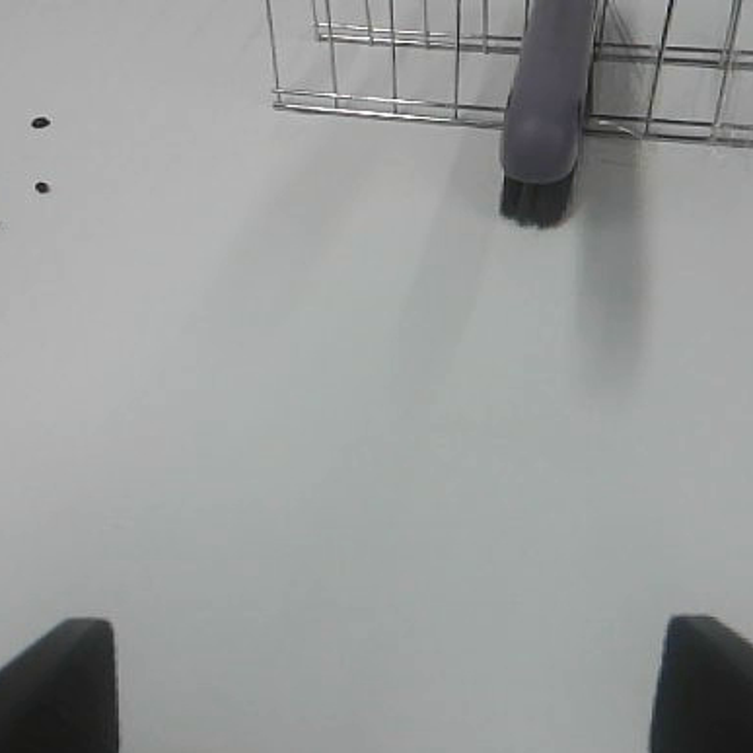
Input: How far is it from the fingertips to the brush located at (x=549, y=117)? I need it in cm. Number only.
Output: 27.2
